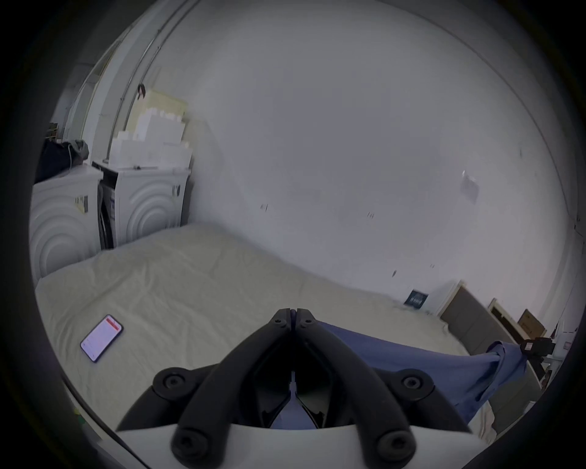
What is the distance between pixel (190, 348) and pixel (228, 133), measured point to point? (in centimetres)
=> 126.4
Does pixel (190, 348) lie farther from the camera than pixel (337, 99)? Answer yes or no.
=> No.
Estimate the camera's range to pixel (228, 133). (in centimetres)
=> 104.7
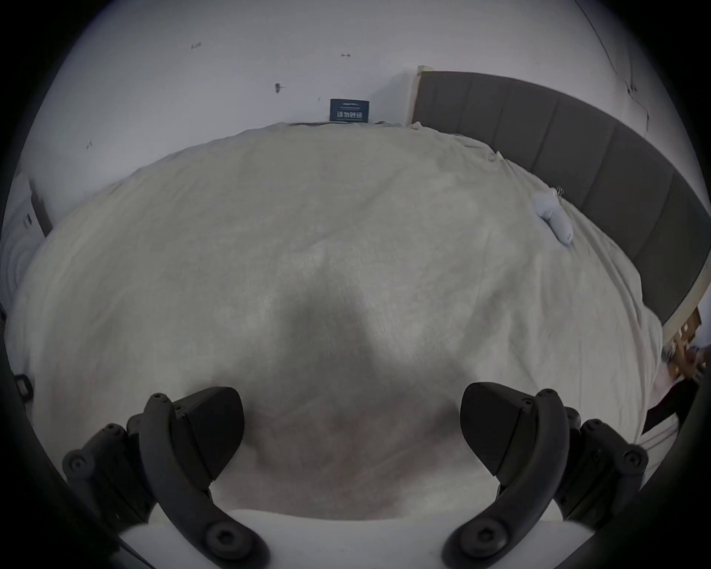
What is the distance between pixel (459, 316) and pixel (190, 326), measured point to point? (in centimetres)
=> 16.5
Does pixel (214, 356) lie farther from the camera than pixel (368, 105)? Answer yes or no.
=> No.
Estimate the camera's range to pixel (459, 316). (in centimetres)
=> 12.2
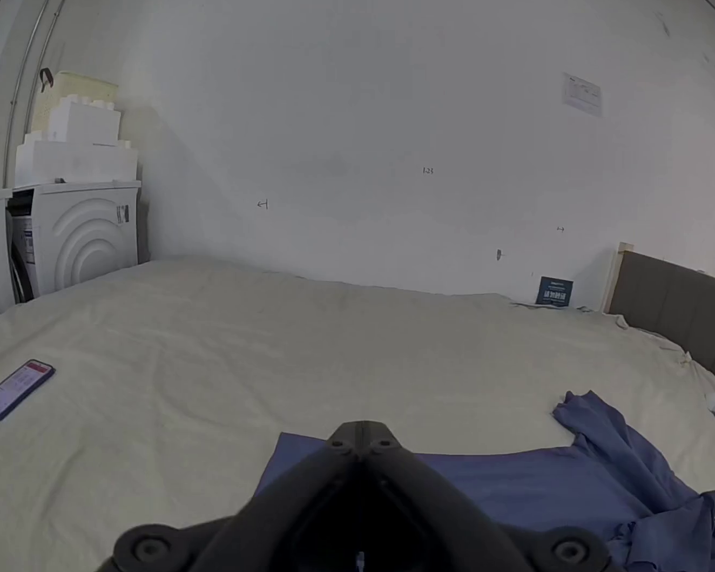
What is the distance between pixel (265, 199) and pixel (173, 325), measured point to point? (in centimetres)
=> 73.8
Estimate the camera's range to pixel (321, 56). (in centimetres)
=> 100.9
